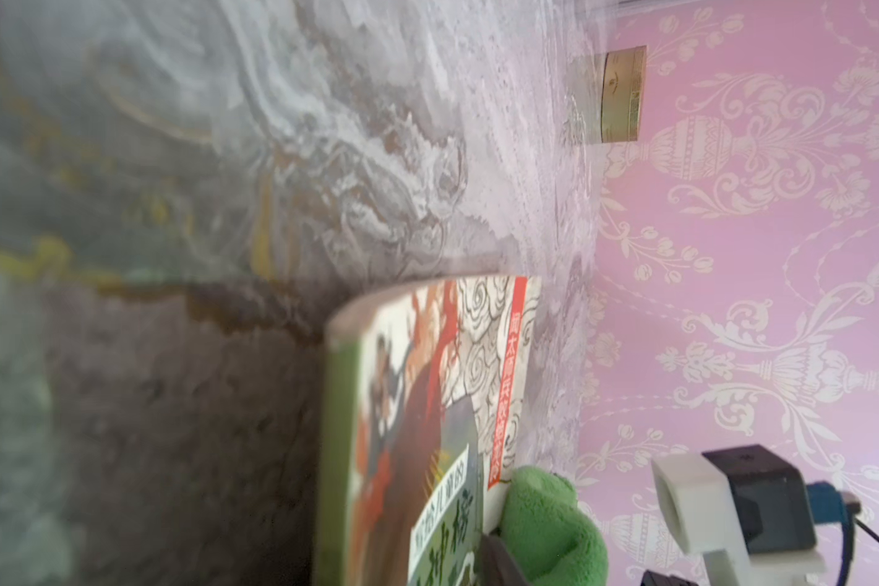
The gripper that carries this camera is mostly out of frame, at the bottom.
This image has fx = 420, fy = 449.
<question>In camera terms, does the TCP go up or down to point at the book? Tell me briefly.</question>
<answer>Needs to go up.</answer>
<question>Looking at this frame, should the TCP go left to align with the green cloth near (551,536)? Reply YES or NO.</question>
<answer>NO</answer>
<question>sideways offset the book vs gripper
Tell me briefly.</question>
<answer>Looks like 0.1 inches to the right.</answer>
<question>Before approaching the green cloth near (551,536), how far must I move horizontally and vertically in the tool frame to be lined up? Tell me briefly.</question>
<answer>It's 2.5 inches to the right and 3.2 inches down.</answer>
